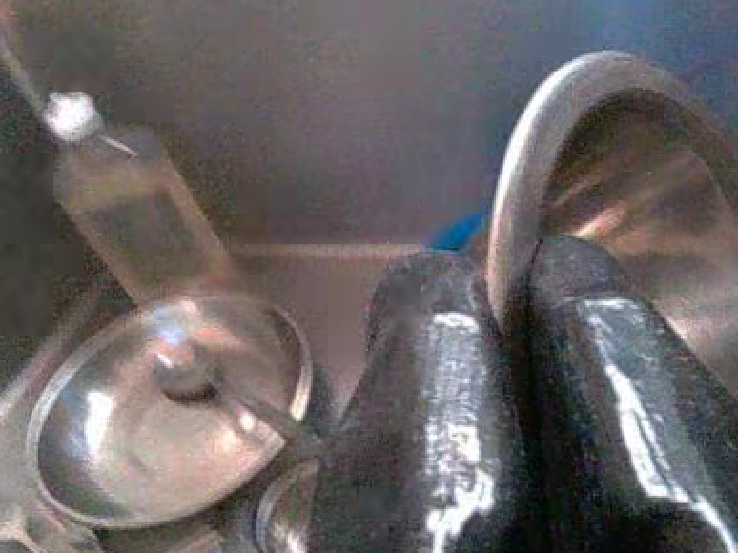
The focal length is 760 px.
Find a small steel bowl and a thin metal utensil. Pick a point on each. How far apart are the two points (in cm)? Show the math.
Small steel bowl: at (124, 456), depth ≈ 47.8 cm
Thin metal utensil: at (6, 523), depth ≈ 45.3 cm
Offset in the image plane ≈ 7.1 cm
Depth offset = 47.8 − 45.3 = 2.5 cm
Total distance = √(offset in the image plane² + depth offset²) = √(7.1² + 2.5²) = 7.5 cm
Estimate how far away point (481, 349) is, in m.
0.070
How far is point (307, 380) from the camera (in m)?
0.459
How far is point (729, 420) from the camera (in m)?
0.064
